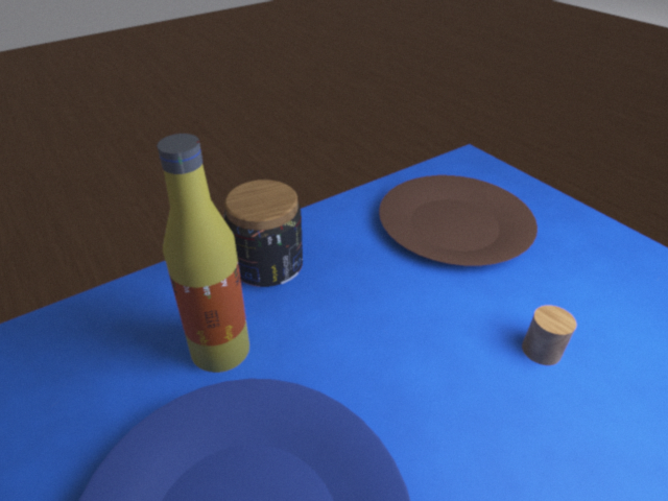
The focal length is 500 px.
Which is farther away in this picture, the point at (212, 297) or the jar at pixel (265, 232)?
jar at pixel (265, 232)
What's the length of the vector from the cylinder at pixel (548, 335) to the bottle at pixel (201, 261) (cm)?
31.9
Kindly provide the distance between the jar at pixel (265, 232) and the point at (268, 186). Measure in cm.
6.5
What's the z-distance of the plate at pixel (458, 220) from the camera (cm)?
67.1
